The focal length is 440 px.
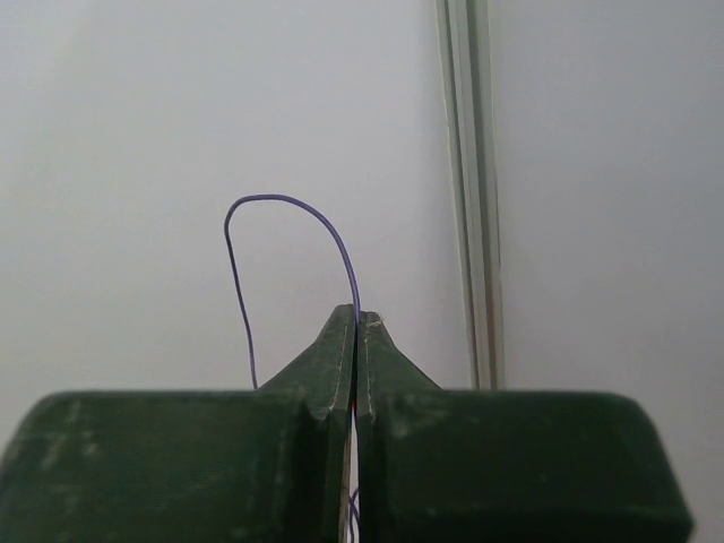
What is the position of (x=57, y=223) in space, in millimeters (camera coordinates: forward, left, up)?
(339, 237, 37)

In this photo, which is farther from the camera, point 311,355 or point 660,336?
point 660,336

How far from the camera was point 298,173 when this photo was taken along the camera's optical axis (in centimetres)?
38.2

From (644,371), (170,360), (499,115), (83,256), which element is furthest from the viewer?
(170,360)

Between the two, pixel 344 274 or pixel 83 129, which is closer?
pixel 83 129

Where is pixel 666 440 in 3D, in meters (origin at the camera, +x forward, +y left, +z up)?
(0.322, -0.222, -0.125)

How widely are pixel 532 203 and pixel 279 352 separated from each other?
27.8 centimetres

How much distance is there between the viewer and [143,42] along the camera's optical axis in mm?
310

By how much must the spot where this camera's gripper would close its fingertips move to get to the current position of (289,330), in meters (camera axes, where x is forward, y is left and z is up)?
(0.293, 0.072, -0.042)

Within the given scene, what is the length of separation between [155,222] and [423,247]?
0.250m

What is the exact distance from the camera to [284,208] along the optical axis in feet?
1.283

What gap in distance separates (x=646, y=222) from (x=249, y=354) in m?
0.352

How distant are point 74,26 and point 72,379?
0.935 ft

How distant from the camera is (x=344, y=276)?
1.438 feet

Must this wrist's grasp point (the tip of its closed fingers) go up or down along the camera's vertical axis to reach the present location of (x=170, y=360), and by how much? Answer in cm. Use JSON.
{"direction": "down", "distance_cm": 6.6}

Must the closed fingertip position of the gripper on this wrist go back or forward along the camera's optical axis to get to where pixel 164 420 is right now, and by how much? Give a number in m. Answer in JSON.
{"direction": "back", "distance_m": 0.116}

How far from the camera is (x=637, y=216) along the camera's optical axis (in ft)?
0.932

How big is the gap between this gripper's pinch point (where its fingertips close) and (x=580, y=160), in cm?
24.7

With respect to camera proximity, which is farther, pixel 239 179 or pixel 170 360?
pixel 170 360

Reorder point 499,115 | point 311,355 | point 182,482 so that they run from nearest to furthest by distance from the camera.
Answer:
point 182,482 < point 311,355 < point 499,115

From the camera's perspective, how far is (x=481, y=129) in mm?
398

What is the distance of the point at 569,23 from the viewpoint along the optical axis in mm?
288

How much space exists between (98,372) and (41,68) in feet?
0.821

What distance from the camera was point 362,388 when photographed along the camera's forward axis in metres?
0.083

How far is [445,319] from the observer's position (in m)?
0.502

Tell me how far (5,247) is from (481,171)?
0.399 meters

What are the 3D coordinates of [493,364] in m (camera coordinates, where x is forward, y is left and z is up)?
(0.524, -0.154, -0.111)
